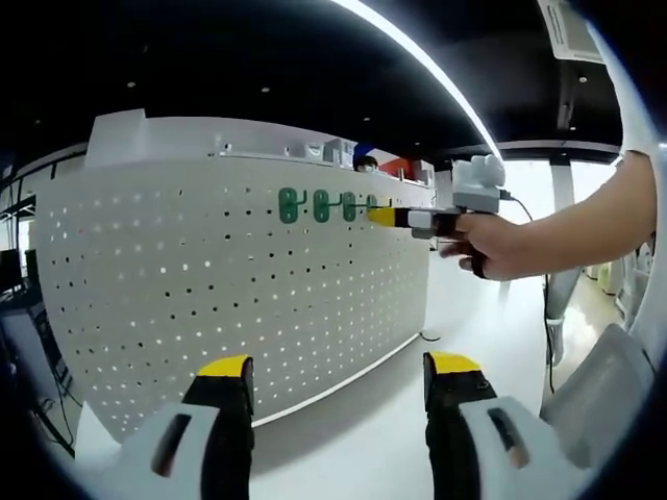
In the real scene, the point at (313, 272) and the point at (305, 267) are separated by 1.4 cm, point to point.
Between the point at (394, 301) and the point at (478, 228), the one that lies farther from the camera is the point at (394, 301).
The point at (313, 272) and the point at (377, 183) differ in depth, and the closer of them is the point at (313, 272).
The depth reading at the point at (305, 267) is 29.0 cm.
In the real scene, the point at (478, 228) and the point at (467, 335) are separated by 39.9 cm, point to point.
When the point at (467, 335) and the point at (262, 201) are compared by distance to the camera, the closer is the point at (262, 201).
